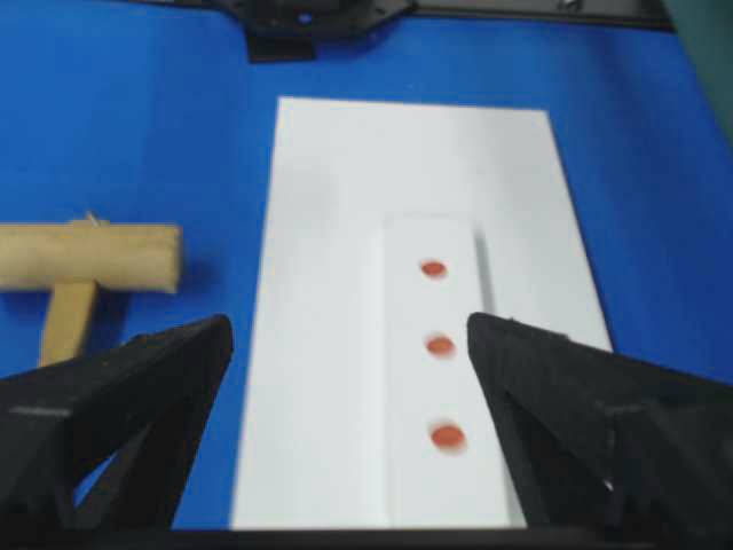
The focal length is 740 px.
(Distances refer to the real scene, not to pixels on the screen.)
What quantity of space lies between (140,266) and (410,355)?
170 millimetres

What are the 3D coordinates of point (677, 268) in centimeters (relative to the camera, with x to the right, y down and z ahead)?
(22.0, -1.2, 51.9)

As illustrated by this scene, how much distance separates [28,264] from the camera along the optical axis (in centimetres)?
43.9

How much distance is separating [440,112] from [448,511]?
0.353 m

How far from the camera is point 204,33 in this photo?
0.672 meters

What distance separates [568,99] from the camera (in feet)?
2.102

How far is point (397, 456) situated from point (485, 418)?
0.178 feet

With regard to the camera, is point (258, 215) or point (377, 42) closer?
point (258, 215)

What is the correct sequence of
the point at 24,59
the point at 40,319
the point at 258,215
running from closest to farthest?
the point at 40,319 → the point at 258,215 → the point at 24,59

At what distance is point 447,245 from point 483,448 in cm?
14.9

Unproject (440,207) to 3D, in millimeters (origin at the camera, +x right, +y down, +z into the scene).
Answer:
(57, -57, 542)

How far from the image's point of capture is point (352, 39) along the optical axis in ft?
2.194

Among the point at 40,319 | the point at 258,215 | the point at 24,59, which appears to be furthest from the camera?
the point at 24,59

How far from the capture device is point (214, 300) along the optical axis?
1.563 feet

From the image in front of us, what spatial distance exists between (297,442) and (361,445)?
0.036 m

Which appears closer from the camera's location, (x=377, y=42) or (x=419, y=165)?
(x=419, y=165)

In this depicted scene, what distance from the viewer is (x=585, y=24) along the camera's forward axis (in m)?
0.722

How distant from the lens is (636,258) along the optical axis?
0.522m

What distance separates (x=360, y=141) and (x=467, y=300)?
186mm

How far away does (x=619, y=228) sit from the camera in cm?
54.1

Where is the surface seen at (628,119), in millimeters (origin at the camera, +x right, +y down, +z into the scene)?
(224, -140, 626)

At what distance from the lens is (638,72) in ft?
2.210

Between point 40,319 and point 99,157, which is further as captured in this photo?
point 99,157
